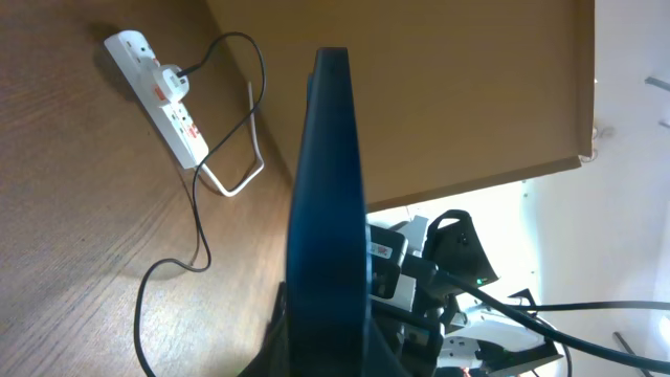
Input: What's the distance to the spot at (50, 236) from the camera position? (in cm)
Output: Approximately 31.9 centimeters.
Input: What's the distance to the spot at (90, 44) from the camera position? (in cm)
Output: Approximately 42.7 centimeters.
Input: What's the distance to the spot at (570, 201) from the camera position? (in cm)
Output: Approximately 267.6 centimeters.
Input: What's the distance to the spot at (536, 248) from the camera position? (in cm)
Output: Approximately 289.5 centimeters.
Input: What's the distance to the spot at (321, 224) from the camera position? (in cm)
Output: Approximately 6.7 centimeters.
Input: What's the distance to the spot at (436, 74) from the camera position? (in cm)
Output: Approximately 81.7 centimeters.
